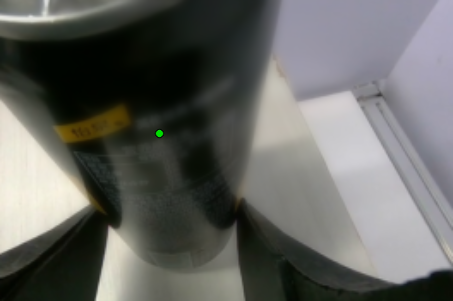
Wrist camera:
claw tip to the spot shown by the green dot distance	3.4 inches
